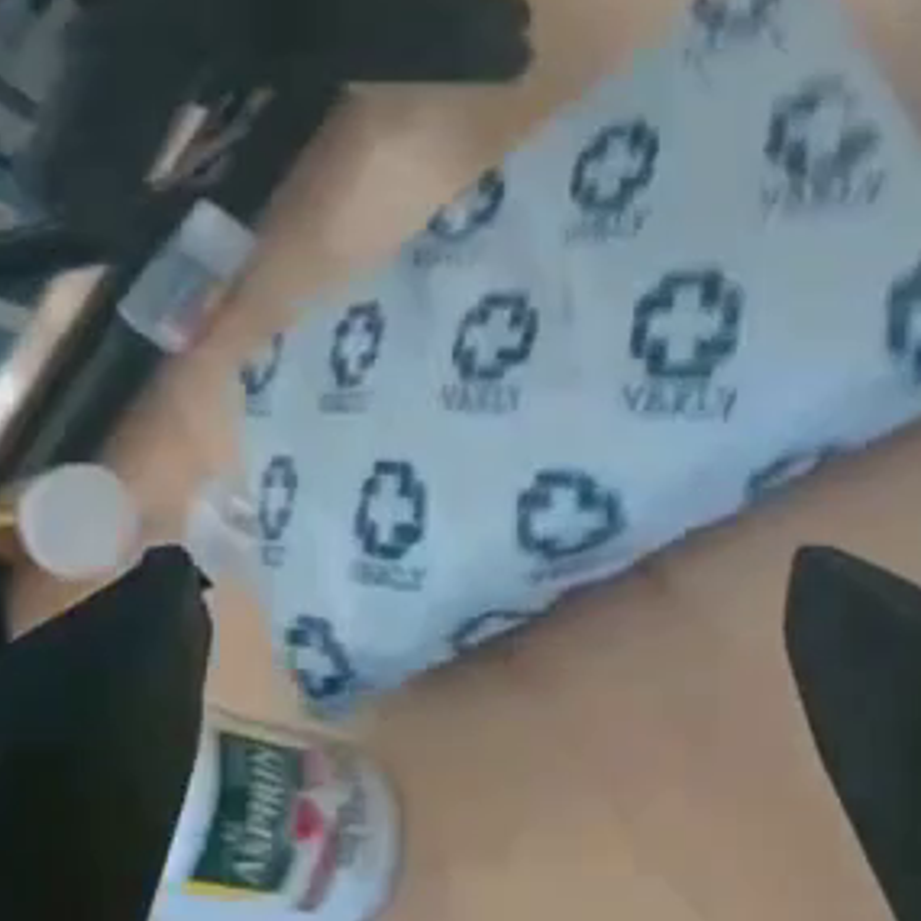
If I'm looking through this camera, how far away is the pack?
approximately 21 cm
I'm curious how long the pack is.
approximately 18 cm
